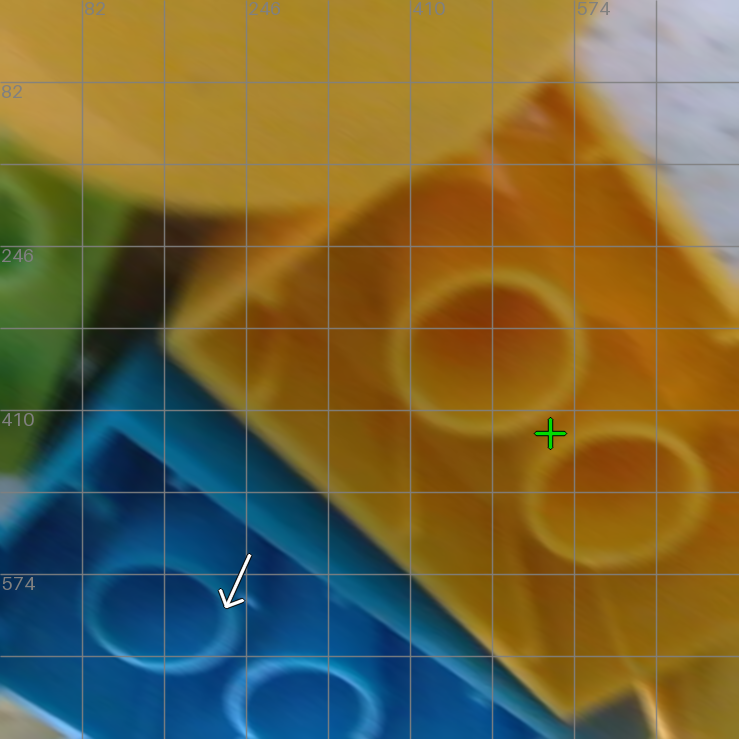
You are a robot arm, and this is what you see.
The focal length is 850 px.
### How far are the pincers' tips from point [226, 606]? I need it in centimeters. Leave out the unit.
3.0

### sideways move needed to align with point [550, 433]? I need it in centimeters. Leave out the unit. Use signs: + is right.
+1.6

